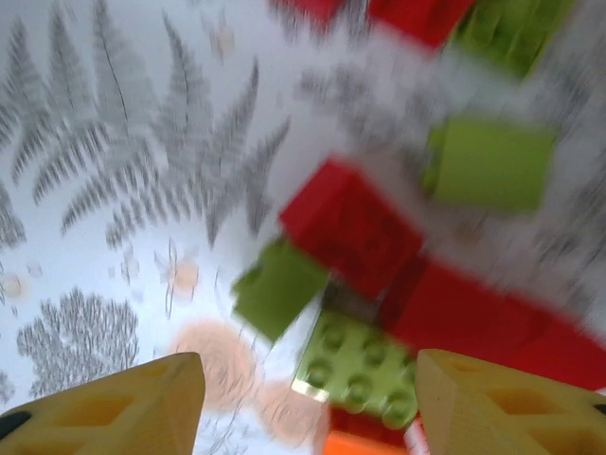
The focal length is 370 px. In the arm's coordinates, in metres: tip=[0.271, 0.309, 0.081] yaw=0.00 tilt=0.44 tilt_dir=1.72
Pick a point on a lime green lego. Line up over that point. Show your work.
Lime green lego: pixel (354, 367)
Going straight down, the gripper lands at: (317, 321)
Offset right in the image: about 0.014 m
Offset up in the image: about -0.017 m
Image right, in the arm's axes = (cos(yaw), sin(yaw)) = (cos(0.00), sin(0.00)) = (1.000, 0.000)
Image up, in the arm's axes = (-sin(yaw), cos(yaw)) = (0.000, 1.000)
Move = offset right * image right + offset up * image up = 0.014 * (1.000, 0.000) + (-0.017) * (0.000, 1.000) = (0.014, -0.017) m
New position = tip + move = (0.271, 0.309) + (0.014, -0.017) = (0.285, 0.292) m
Length of the move = sqrt(0.014^2 + (-0.017)^2) = 0.022 m
Lined up before moving (within 0.02 m)? 0.022 >= 0.02, so no
